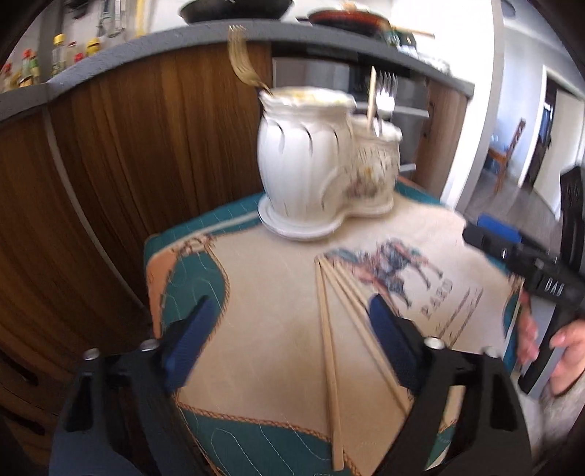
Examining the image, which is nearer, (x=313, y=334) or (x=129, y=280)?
(x=313, y=334)

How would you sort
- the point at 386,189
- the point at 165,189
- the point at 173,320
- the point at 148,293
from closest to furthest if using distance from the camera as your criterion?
the point at 173,320
the point at 148,293
the point at 386,189
the point at 165,189

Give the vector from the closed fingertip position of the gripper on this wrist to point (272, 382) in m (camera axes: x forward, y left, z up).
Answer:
(0.011, 0.012, -0.069)

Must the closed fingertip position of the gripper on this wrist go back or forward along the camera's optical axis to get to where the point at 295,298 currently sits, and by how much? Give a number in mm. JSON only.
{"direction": "forward", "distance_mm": 68}

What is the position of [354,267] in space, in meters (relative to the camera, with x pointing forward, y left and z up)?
(0.226, -0.067, -0.029)

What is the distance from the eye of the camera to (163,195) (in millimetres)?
427

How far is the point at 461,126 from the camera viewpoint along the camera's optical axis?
78.1 cm

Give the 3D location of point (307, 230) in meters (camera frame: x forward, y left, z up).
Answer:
(0.234, -0.019, 0.010)

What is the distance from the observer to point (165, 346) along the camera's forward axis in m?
0.068

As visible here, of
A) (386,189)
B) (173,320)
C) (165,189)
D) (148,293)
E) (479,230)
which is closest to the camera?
(479,230)

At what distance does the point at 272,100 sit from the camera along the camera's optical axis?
15.6cm

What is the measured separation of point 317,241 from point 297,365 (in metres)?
0.139

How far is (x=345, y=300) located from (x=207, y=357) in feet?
0.424

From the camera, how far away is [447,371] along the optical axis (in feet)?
0.166

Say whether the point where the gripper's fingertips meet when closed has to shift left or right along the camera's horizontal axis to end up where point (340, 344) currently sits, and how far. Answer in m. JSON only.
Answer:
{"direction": "right", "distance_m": 0.041}

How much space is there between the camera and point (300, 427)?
0.115 metres

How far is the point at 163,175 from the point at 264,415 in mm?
452

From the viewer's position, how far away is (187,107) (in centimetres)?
34.0

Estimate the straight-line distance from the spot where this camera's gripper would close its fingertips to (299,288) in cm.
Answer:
7.8

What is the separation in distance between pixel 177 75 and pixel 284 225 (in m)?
0.348

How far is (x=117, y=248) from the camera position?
0.433 m

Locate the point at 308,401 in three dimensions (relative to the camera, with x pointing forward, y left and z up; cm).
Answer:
(13.1, -1.3, -11.5)

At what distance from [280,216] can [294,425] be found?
0.639 feet

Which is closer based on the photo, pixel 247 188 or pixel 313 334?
pixel 313 334

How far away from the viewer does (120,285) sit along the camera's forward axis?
0.468 m

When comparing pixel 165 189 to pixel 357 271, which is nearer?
pixel 357 271
